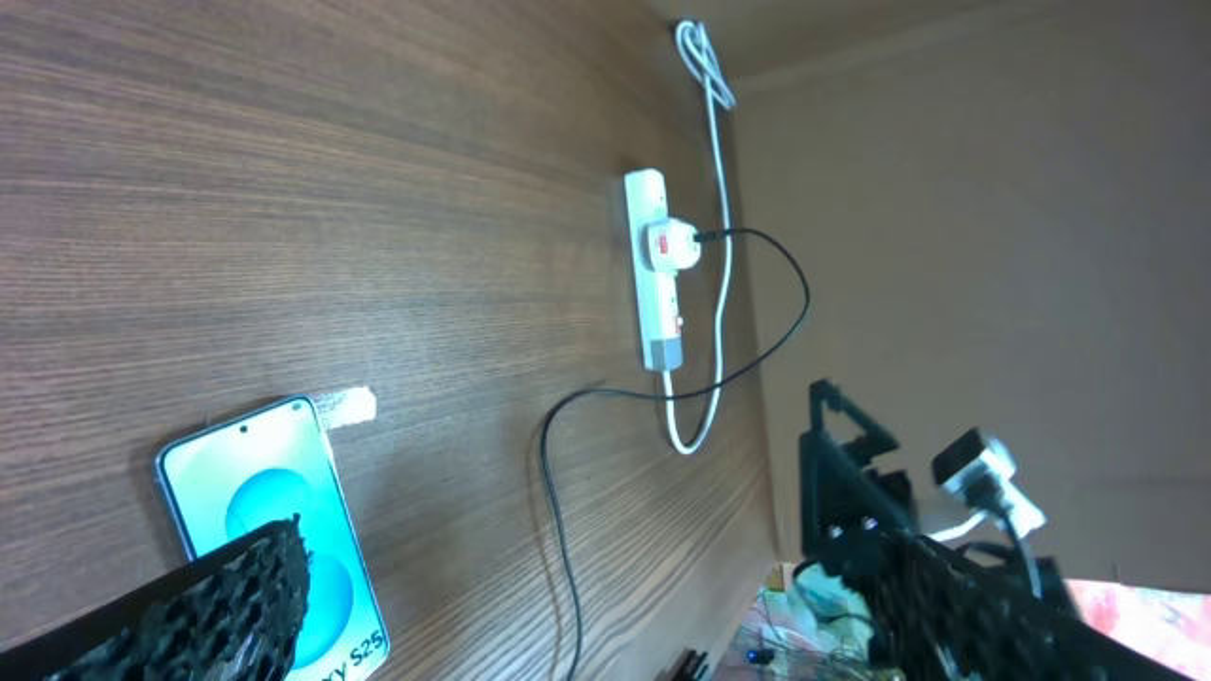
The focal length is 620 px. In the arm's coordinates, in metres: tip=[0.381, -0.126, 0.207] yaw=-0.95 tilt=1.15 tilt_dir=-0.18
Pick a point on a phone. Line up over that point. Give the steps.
Phone: at (246, 471)
Spot straight below the gripper: (49, 513)
Error right in the picture ~ 0.062 m
Error up in the picture ~ 0.016 m
Picture right, in the arm's axes = (cos(yaw), sin(yaw)) = (cos(-0.95), sin(-0.95)) = (0.582, -0.813)
Picture up, in the arm's axes = (-sin(yaw), cos(yaw)) = (0.813, 0.582)
Move = error right * picture right + error up * picture up = 0.062 * (0.582, -0.813) + 0.016 * (0.813, 0.582) = (0.049, -0.041) m
Goal = tip + move = (0.381, -0.126) + (0.049, -0.041) = (0.430, -0.167) m
Length of the move = sqrt(0.049**2 + (-0.041)**2) = 0.064 m
Lined up before the move (within 0.02 m)? 0.064 >= 0.02, so no
